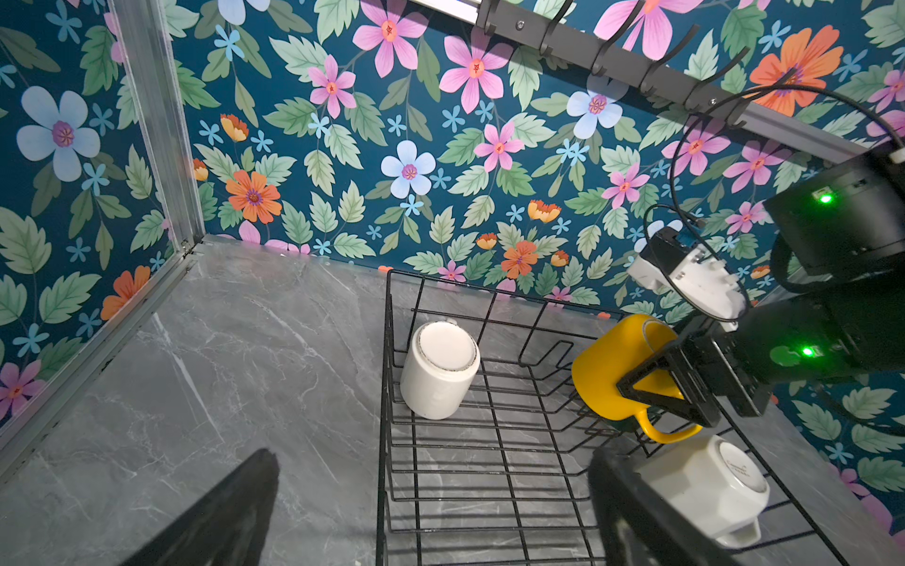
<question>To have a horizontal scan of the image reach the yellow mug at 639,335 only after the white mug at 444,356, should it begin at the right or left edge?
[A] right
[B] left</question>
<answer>B</answer>
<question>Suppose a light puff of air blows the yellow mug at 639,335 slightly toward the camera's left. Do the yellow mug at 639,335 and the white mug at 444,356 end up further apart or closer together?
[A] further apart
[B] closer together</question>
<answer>B</answer>
